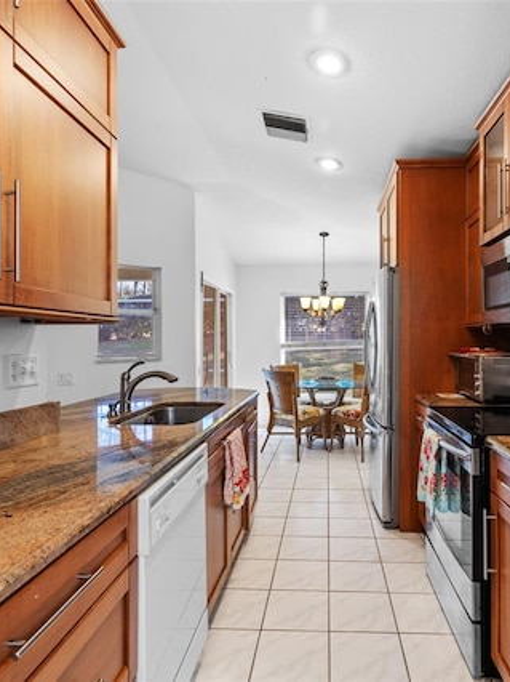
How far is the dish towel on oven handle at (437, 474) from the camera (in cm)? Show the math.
Edges: (438, 432), (433, 512)
Physical size: about 34.9 cm
Size in the image = sqrt((438 - 433)^2 + (512 - 432)^2) = 80 px
Focal length: about 450 px
Depth = focal length * physical size / size in the image = 450 * 34.9 / 80 = 196.3 cm
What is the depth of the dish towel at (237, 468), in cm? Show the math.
Edges: (239, 427), (237, 510)
Physical size: about 38.1 cm
Size in the image = sqrt((239 - 237)^2 + (510 - 427)^2) = 83 px
Depth = focal length * physical size / size in the image = 450 * 38.1 / 83 = 206.6 cm
